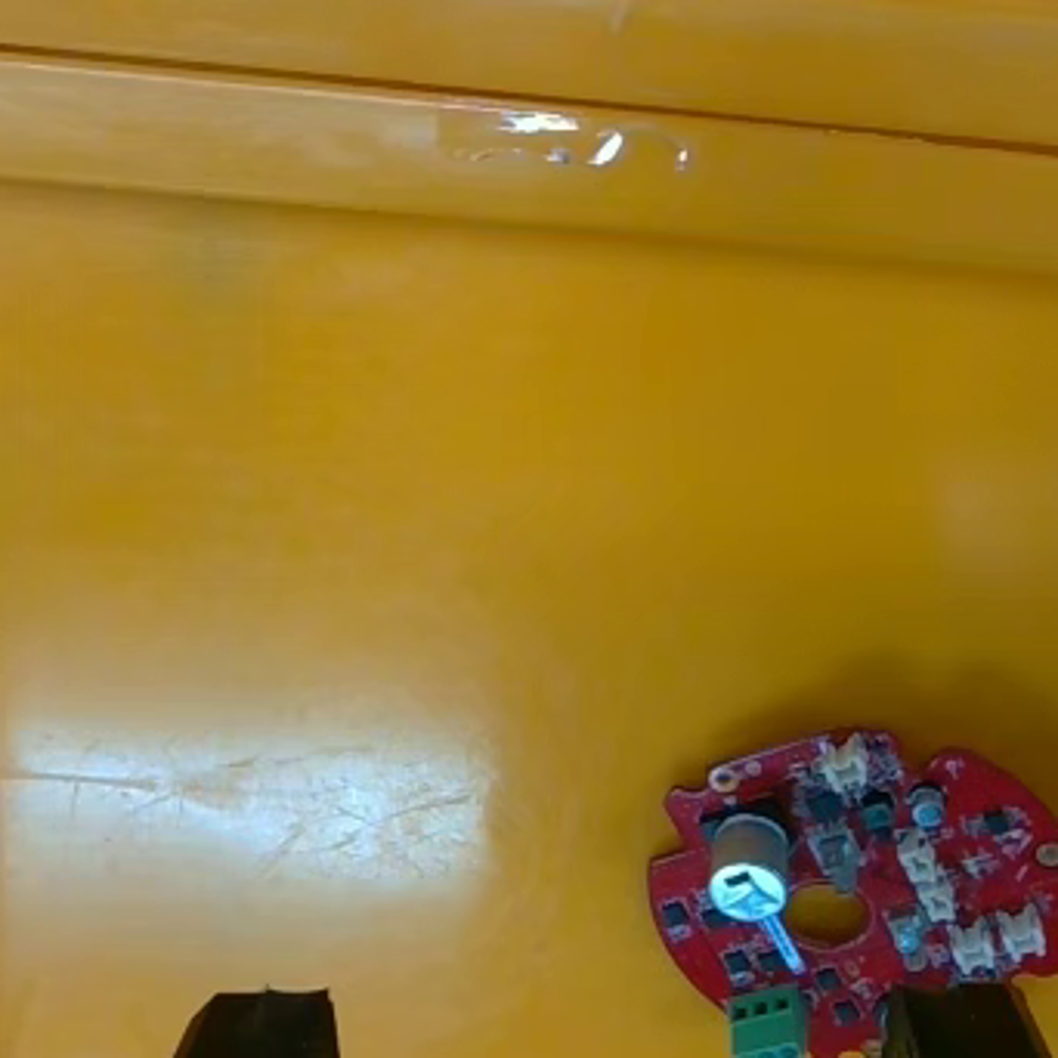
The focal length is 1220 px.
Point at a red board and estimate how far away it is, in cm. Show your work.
Location: (988, 877)
Edge pixels: (676, 959), (1040, 802)
Size in the image = sqrt((1040 - 676)^2 + (959 - 802)^2) = 396 px
Actual size: about 8.8 cm
Depth = focal length * actual size / size in the image = 1220 * 8.8 / 396 = 27.1 cm
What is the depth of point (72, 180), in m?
0.151
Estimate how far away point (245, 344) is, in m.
0.223
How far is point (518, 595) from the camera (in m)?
0.243
